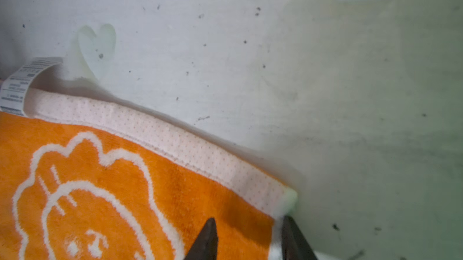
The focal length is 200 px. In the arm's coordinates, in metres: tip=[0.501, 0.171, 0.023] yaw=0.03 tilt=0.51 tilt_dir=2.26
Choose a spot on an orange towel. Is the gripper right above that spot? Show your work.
Orange towel: pixel (103, 188)
Where the gripper would land: (251, 221)
Gap right in the picture ≈ -0.100 m
Gap up in the picture ≈ 0.006 m
Picture right, in the arm's axes = (cos(yaw), sin(yaw)) = (cos(0.03), sin(0.03)) = (1.000, 0.030)
Picture up, in the arm's axes = (-sin(yaw), cos(yaw)) = (-0.030, 1.000)
Move = gap right × picture right + gap up × picture up = -0.100 × (1.000, 0.030) + 0.006 × (-0.030, 1.000) = (-0.100, 0.003) m
Target = tip + move = (0.501, 0.171) + (-0.100, 0.003) = (0.401, 0.174) m
Length of the move = √((-0.100)² + 0.003²) = 0.100 m
Lined up (within 0.02 m)? 0.100 ≥ 0.02, so no
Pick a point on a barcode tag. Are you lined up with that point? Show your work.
Barcode tag: pixel (18, 82)
Where the gripper would land: (251, 221)
Gap right in the picture ≈ -0.164 m
Gap up in the picture ≈ 0.072 m
Picture right, in the arm's axes = (cos(yaw), sin(yaw)) = (cos(0.03), sin(0.03)) = (1.000, 0.030)
Picture up, in the arm's axes = (-sin(yaw), cos(yaw)) = (-0.030, 1.000)
Move = gap right × picture right + gap up × picture up = -0.164 × (1.000, 0.030) + 0.072 × (-0.030, 1.000) = (-0.166, 0.067) m
Target = tip + move = (0.501, 0.171) + (-0.166, 0.067) = (0.335, 0.238) m
Length of the move = √((-0.166)² + 0.067²) = 0.179 m
Lined up (within 0.02 m)? 0.179 ≥ 0.02, so no
